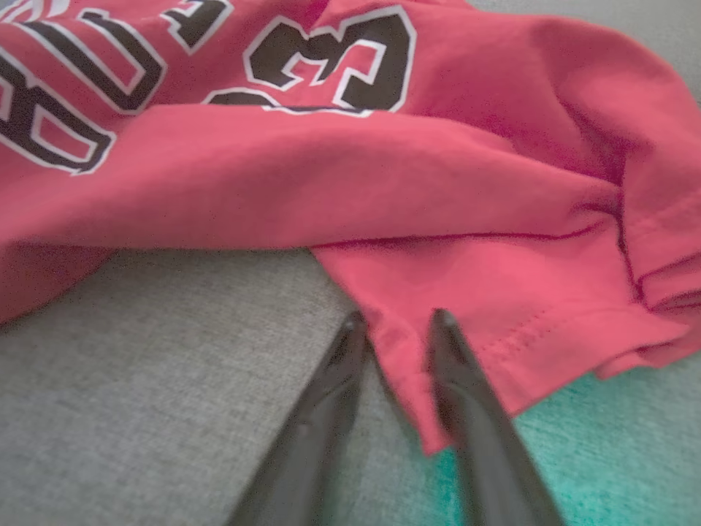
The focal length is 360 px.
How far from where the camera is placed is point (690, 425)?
0.273 feet

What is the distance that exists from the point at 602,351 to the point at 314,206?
0.083 m

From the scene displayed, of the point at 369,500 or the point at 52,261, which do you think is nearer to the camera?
the point at 369,500

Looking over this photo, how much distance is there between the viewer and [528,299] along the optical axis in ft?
0.302

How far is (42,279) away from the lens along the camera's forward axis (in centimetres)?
10.0

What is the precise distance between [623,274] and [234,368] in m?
0.119

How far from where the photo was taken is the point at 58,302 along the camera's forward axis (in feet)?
0.350

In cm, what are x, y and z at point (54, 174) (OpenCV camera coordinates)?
(-9.1, -2.7, 12.2)

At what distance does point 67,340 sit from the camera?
0.100 meters

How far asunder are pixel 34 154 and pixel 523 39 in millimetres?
160

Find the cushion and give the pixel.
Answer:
[583,475]

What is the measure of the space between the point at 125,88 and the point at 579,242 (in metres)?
0.162

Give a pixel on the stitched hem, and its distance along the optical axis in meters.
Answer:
(583, 337), 0.082 meters

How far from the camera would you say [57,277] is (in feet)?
0.340

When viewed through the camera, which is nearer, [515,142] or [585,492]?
[585,492]

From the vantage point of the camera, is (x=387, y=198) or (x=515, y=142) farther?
(x=515, y=142)

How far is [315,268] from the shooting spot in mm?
112

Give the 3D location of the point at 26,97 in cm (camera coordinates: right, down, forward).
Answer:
(-9.8, -5.0, 12.1)

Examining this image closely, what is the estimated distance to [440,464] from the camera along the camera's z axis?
0.260ft
